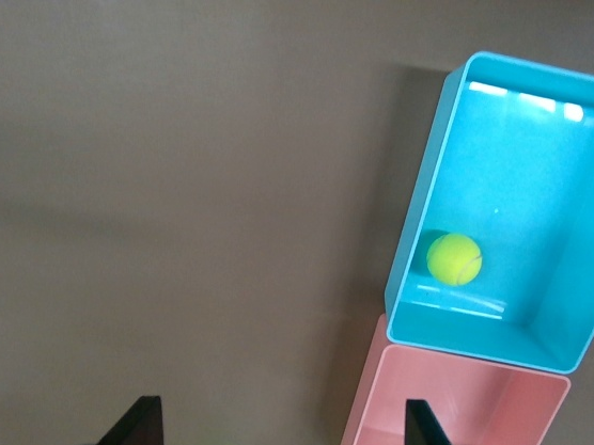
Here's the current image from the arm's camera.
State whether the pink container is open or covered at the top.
The pink container is open at the top.

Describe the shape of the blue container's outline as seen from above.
It is a rectangle with rounded corners.

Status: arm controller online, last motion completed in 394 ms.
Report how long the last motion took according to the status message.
394 ms

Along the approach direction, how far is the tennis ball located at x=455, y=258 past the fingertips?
13 inches

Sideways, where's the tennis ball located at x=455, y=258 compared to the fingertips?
7 inches right

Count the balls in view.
There is one ball.

